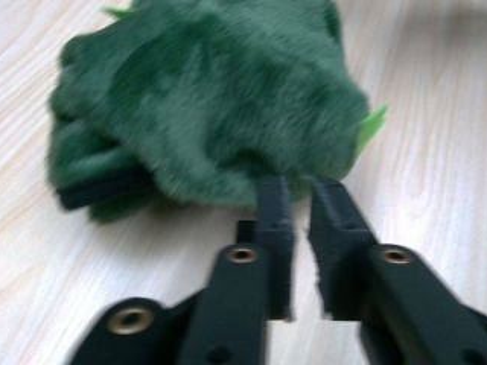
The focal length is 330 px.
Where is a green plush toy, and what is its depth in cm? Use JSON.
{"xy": [207, 96], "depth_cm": 13.4}
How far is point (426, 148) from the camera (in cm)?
21.0
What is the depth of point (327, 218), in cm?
8.4
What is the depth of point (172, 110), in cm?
13.0
